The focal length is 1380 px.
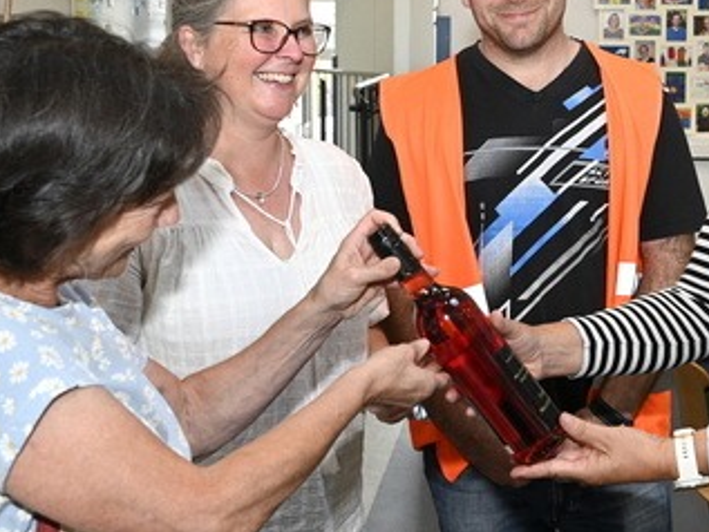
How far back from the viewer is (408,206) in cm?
237

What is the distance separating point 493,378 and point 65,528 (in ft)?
2.18

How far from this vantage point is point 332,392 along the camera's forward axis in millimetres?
1546

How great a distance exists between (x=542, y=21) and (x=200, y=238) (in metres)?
0.72

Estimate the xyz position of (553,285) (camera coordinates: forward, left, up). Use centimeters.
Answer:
(234, -34, -3)

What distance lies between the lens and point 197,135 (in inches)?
57.4

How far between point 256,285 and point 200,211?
0.14 meters

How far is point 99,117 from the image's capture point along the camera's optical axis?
1369mm

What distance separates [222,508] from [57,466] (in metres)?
0.18

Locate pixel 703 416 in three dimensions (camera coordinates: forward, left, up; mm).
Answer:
(3377, -860, -372)

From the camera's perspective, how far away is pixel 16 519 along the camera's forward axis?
1.37 metres

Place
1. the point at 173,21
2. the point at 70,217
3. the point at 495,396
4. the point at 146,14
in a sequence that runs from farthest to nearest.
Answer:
1. the point at 146,14
2. the point at 173,21
3. the point at 495,396
4. the point at 70,217

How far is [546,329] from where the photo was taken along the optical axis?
6.63 ft

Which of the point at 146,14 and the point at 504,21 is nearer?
the point at 504,21

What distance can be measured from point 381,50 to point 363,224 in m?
13.7

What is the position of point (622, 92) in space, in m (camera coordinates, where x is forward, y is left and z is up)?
(2.36, -0.47, 0.30)

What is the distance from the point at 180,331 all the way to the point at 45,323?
70cm

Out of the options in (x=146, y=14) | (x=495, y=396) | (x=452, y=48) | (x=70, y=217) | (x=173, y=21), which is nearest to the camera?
(x=70, y=217)

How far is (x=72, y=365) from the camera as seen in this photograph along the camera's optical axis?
1.33 m

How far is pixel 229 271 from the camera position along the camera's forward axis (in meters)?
2.08

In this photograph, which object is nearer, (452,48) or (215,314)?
(215,314)

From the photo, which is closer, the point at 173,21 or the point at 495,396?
the point at 495,396

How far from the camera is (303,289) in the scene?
210cm
